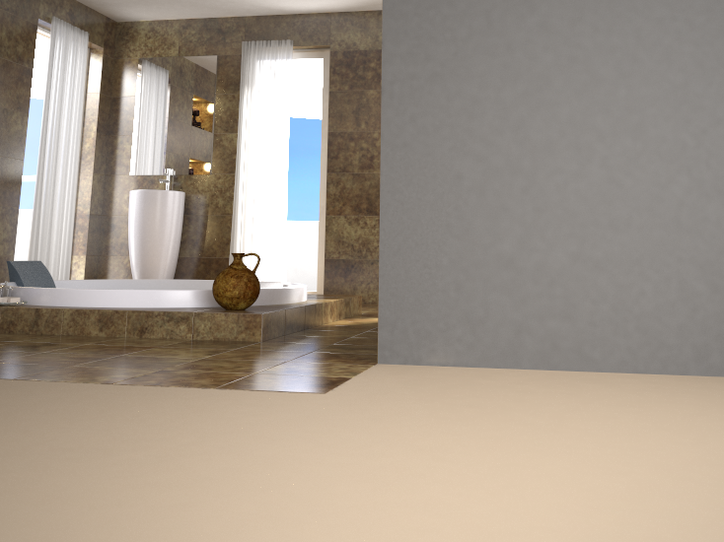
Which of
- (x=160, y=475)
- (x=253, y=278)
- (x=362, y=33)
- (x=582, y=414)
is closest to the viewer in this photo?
(x=160, y=475)

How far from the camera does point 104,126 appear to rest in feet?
25.2

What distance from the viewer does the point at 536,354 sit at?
10.4 feet

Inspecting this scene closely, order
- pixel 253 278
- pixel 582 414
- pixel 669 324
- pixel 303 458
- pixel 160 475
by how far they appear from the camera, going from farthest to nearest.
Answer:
pixel 253 278
pixel 669 324
pixel 582 414
pixel 303 458
pixel 160 475

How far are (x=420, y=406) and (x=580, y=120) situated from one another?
1317 millimetres

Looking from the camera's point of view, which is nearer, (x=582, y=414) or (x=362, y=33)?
(x=582, y=414)

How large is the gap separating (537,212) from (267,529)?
2.04 metres

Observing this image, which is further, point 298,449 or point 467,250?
point 467,250

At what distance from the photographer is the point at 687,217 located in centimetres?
304

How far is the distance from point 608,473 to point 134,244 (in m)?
6.05

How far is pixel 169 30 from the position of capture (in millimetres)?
7613

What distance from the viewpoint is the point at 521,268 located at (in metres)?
3.17

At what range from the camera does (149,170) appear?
7.65 meters

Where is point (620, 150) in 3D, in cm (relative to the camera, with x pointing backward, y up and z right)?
(-308, 43, 95)

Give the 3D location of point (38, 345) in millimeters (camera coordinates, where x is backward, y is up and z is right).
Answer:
(-3815, -297, -1364)

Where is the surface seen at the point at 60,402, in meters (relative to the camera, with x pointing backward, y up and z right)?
(-2.42, -0.33, -0.80)

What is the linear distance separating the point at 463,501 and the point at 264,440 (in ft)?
1.92

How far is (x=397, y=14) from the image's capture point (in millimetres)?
3262

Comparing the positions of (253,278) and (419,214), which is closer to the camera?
(419,214)

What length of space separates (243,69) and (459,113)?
4.59 metres

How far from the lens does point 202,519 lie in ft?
4.61

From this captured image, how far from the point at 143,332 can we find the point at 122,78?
13.9ft

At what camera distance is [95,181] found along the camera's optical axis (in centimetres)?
761
